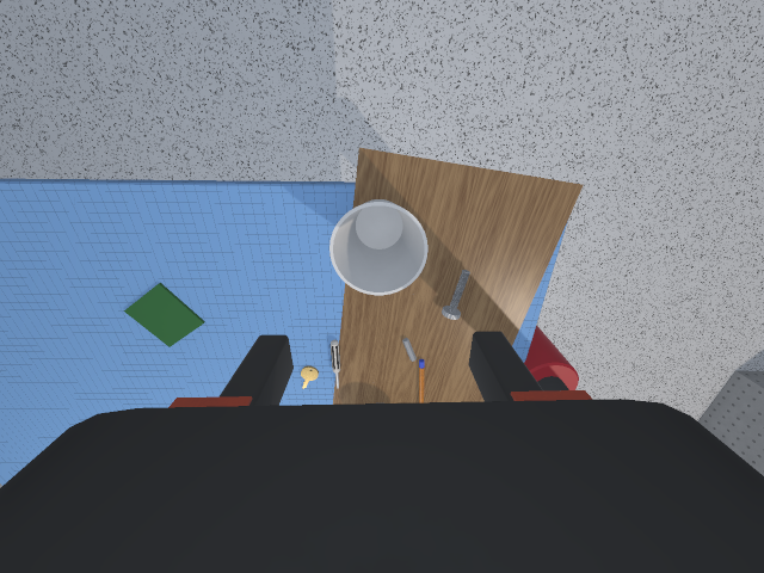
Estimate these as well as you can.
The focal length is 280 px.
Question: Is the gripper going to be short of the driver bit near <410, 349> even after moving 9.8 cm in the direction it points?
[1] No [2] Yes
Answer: 2

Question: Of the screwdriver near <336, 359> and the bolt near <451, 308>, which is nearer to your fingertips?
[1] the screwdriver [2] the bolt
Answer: 2

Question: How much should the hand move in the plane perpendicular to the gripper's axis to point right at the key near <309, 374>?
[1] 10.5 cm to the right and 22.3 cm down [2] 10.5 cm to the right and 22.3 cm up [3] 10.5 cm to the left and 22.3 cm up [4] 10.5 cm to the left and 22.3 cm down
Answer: 4

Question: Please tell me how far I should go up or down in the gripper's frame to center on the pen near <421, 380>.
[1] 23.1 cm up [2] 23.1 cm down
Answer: 2

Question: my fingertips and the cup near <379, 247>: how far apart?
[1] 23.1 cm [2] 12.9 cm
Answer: 1

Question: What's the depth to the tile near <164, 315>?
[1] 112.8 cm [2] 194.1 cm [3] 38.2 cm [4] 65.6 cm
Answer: 3

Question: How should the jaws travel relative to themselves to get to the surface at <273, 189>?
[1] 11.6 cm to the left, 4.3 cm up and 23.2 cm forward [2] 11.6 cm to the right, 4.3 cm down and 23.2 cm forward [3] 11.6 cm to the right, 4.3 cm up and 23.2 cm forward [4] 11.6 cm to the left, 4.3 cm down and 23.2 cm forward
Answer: 1

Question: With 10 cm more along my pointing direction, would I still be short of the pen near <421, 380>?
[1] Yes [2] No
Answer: 1

